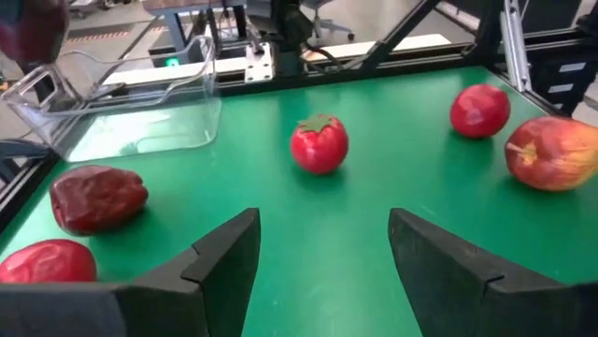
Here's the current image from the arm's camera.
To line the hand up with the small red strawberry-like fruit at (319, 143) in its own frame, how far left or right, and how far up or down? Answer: right by 0.009 m / down by 0.029 m
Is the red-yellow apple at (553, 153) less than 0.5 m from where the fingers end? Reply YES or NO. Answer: YES
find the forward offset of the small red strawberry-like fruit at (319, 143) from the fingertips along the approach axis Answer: 0.226 m
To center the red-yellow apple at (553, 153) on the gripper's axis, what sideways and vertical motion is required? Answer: right by 0.226 m / down by 0.024 m
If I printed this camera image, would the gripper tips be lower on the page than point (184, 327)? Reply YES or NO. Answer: NO
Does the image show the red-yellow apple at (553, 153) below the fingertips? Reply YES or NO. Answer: NO
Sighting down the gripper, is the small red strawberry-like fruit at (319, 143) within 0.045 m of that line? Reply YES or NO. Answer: YES
